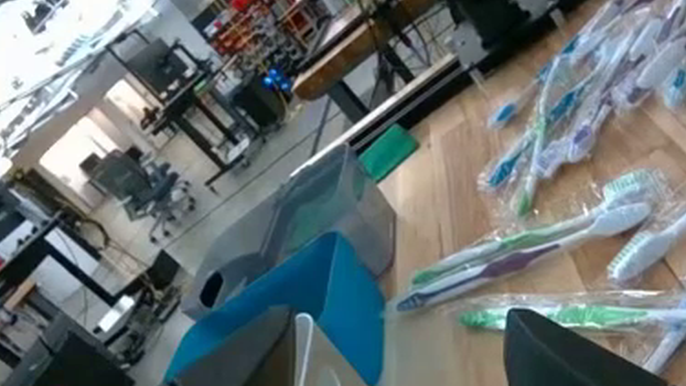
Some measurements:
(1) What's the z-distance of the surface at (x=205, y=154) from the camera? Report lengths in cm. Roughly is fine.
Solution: 439
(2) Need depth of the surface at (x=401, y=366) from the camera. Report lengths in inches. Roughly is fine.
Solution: 14
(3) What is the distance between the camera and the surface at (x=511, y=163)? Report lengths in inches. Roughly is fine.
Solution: 17
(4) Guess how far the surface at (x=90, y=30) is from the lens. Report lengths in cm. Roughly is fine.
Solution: 436
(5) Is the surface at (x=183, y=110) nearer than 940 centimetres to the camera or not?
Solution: yes
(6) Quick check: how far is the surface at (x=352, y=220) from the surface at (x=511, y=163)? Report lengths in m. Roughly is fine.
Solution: 0.13
